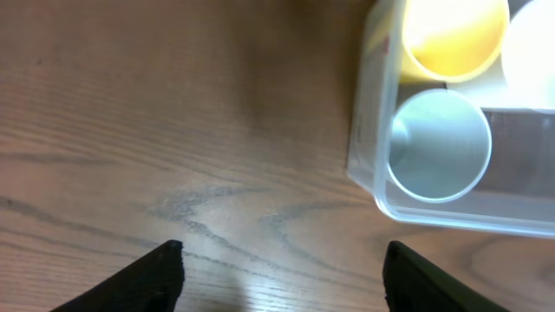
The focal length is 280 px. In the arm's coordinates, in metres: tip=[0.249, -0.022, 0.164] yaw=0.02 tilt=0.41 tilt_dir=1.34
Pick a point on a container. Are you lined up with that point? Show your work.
Container: pixel (507, 206)
Going straight down, the gripper lands at: (259, 180)
Error right in the image ≈ 0.262 m
Error up in the image ≈ -0.029 m
Image right, in the arm's axes = (cos(yaw), sin(yaw)) = (cos(0.02), sin(0.02)) = (1.000, 0.020)
Image up, in the arm's axes = (-sin(yaw), cos(yaw)) = (-0.020, 1.000)
Move = error right * image right + error up * image up = 0.262 * (1.000, 0.020) + (-0.029) * (-0.020, 1.000) = (0.263, -0.024) m
Target = tip + move = (0.249, -0.022) + (0.263, -0.024) = (0.512, -0.046) m
Distance to move = sqrt(0.263^2 + (-0.024)^2) = 0.264 m
Lined up (within 0.02 m)? 0.264 >= 0.02, so no
